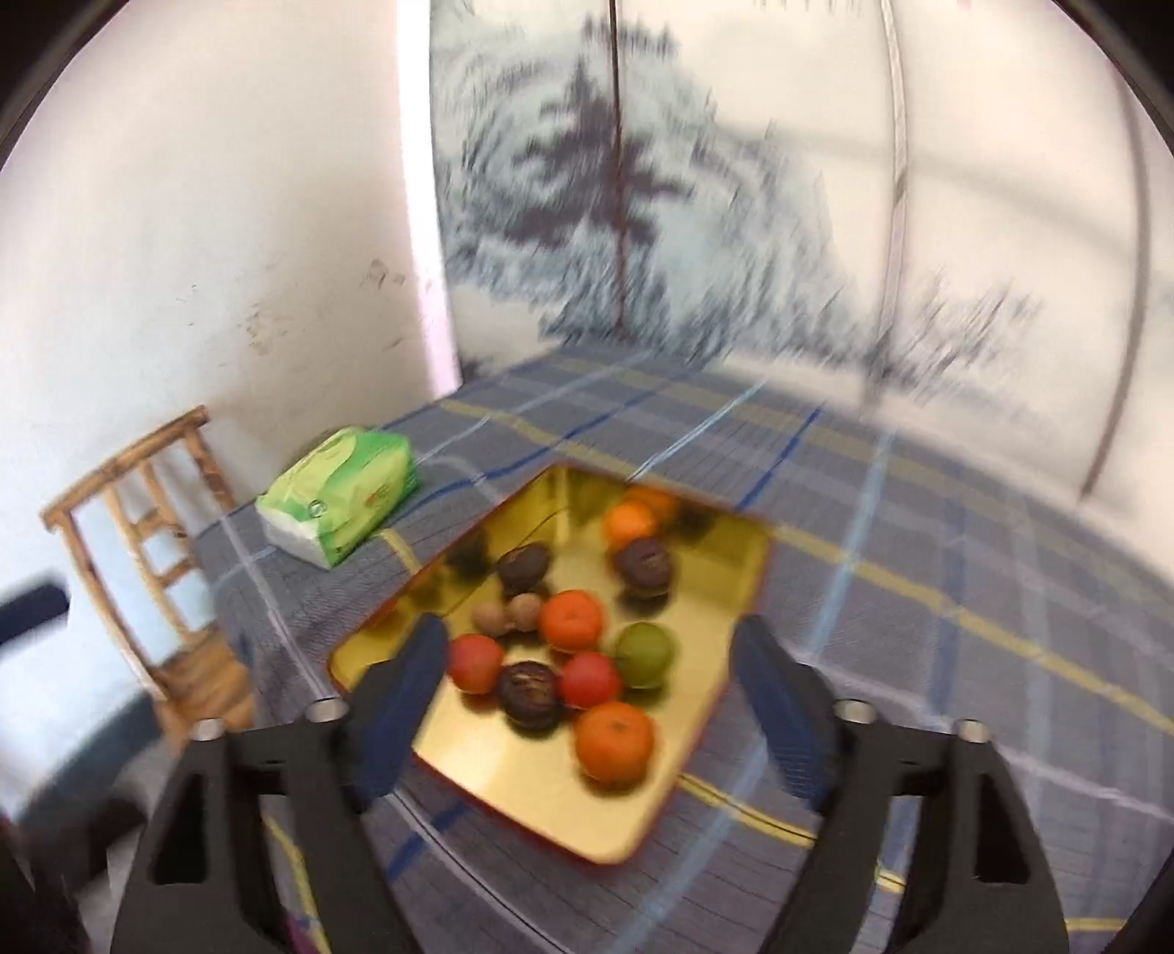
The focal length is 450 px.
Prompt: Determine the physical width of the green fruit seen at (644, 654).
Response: 35 millimetres.

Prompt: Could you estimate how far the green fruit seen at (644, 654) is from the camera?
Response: 228 millimetres.

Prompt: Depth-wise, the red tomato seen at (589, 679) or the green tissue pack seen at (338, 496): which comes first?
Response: The red tomato.

